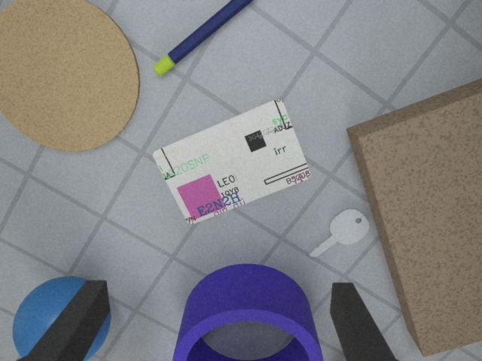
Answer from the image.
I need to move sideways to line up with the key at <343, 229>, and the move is 8 centimeters to the right.
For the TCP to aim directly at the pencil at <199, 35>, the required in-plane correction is 1 centimeter to the left and 11 centimeters up.
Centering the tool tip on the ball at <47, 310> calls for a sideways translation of 10 centimeters to the left.
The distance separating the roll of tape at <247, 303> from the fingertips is 5 centimeters.
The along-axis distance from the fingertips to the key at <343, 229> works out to 8 centimeters.
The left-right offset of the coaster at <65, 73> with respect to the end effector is 9 centimeters to the left.
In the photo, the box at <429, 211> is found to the right of the gripper.
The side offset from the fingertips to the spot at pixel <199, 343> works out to 2 centimeters to the left.
